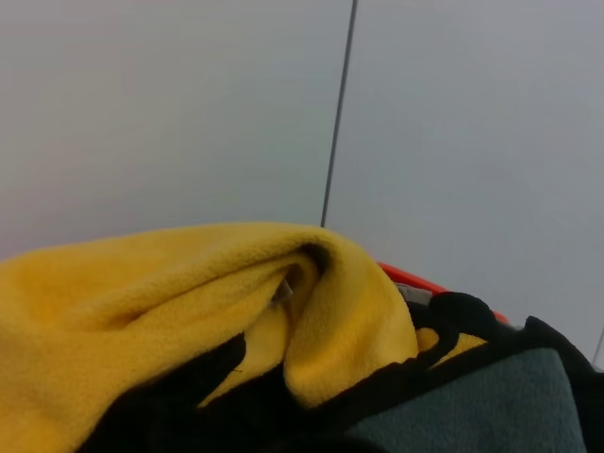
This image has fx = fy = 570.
Range to the spot at pixel [102, 36] in millimeters?
Answer:
approx. 269 millimetres
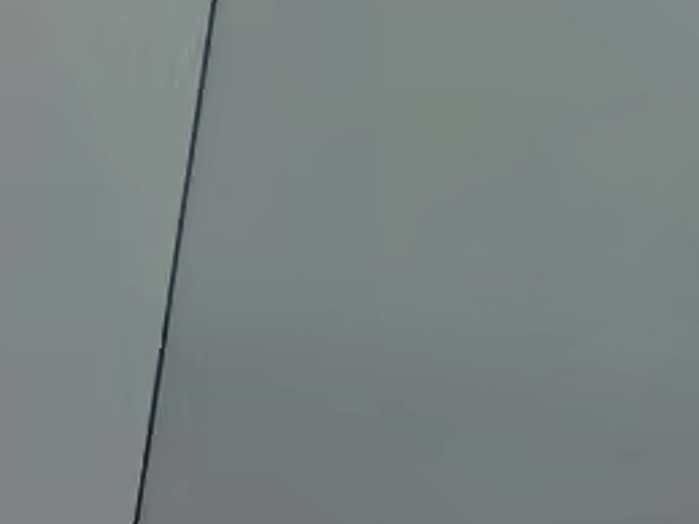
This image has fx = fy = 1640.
Range to the spot at pixel [338, 422] in millimeters?
Answer:
approx. 912 millimetres
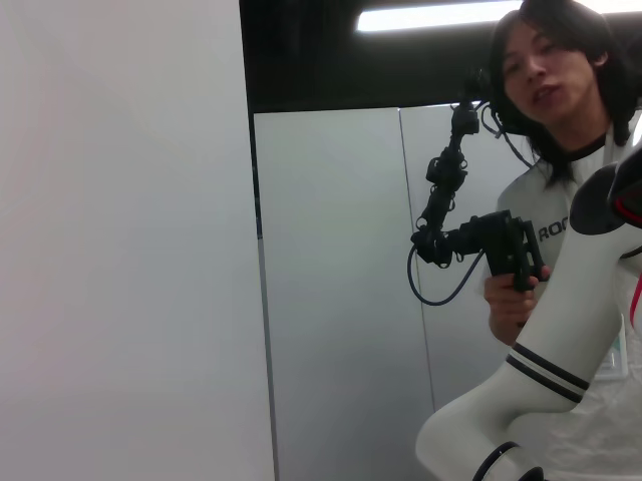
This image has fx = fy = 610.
Range to the spot at pixel [322, 466] in millimeters?
Answer:
approx. 1268 millimetres
